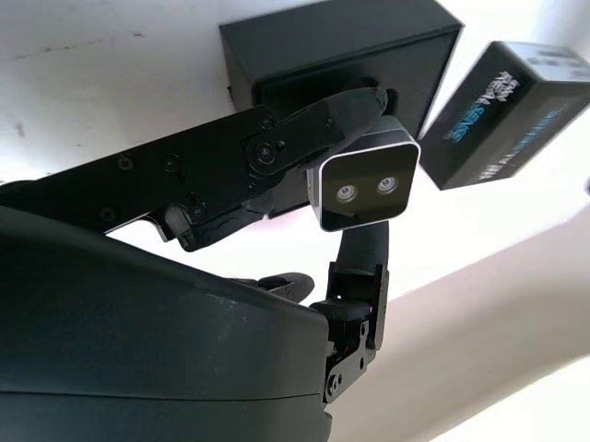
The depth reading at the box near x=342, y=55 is 12.7cm.
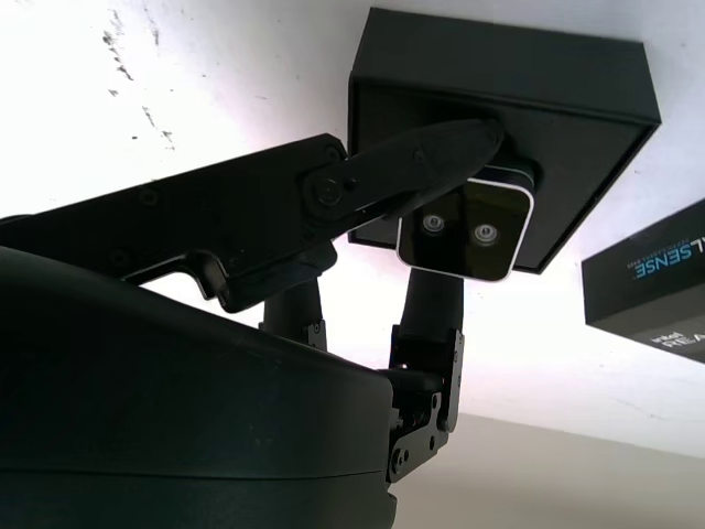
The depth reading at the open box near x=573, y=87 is 12.2cm.
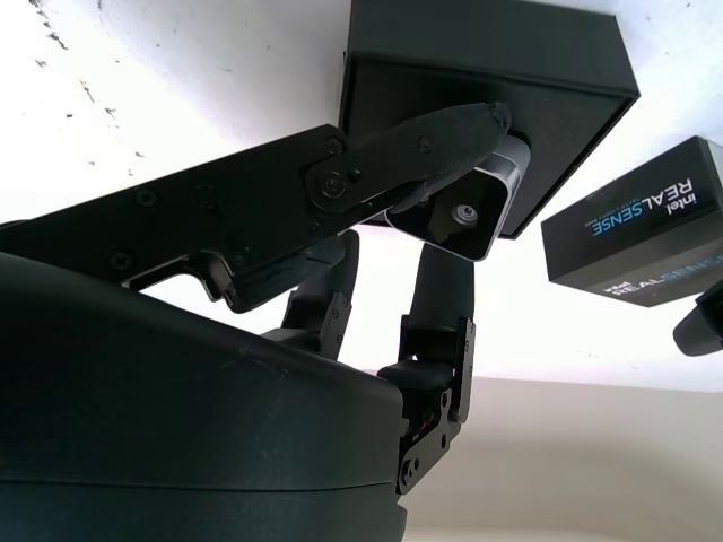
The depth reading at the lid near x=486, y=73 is 12.5cm.
